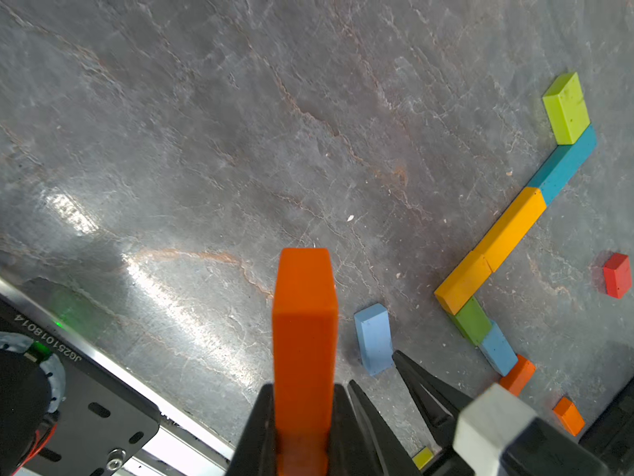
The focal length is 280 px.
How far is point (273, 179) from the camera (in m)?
0.205
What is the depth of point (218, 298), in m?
0.212
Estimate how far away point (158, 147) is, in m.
0.175
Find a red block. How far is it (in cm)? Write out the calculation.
Pixel: (618, 266)
Edge pixels: (614, 253), (621, 298)
Apparent span = sqrt((621 - 614)**2 + (298 - 253)**2) = 46 px
Real span ~ 6.7 cm
Distance from the camera = focal length * real span / apparent span = 280 * 6.7 / 46 = 40.8 cm
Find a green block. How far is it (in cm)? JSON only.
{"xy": [473, 324], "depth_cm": 30.7}
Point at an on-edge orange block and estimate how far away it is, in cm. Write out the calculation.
Pixel: (304, 305)
Edge pixels: (274, 374), (333, 374)
Apparent span = 333 - 274 = 59 px
Real span ~ 1.5 cm
Distance from the camera = focal length * real span / apparent span = 280 * 1.5 / 59 = 7.1 cm
